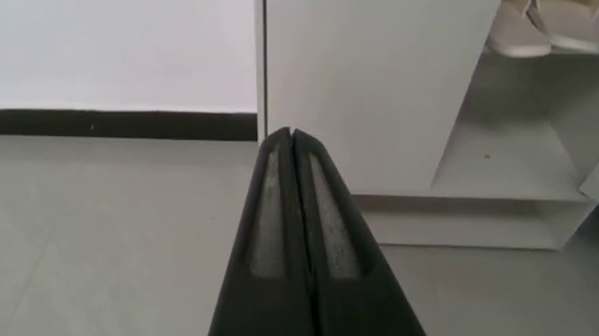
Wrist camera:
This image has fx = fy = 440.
[request] Which one is closer to the lens, the point at (523,252) or the point at (260,10), in this image?
[reply] the point at (260,10)
[request] dist the point at (30,82) to the point at (24,23)?
[reply] ~116 millimetres
[request] Guess how far the point at (112,12) is from the lens.
[reply] ~669 millimetres
[request] What distance is there between the point at (260,10) and the point at (155,14)?
[reply] ~335 millimetres
[request] If I'm looking through this camera, how far away is the point at (30,82)?
[reply] ~745 millimetres
